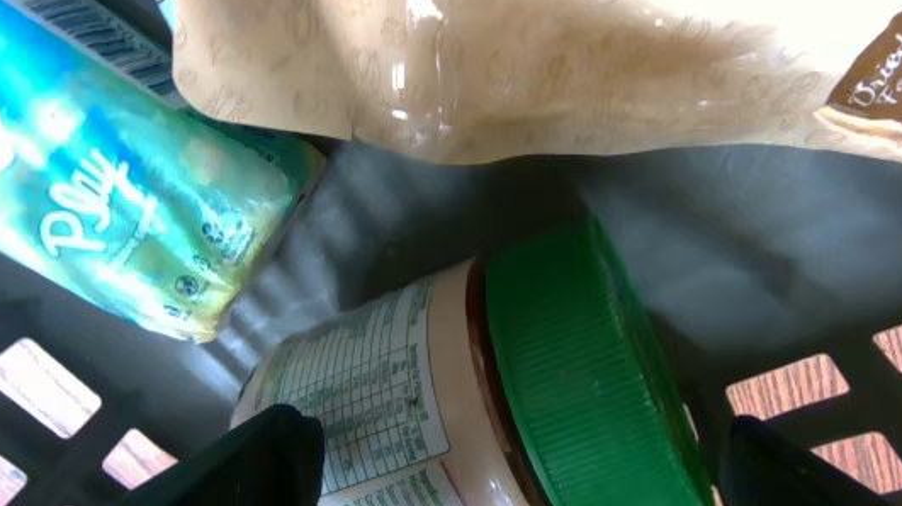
[request] Camera's-eye view: which sideways move, left or right, would risk hitting the barcode?
[reply] left
[request] Suppose a robot must pull the barcode, not push it, so it lines up with the image centre. Which side of the barcode should the gripper hold, right or left?
[reply] right
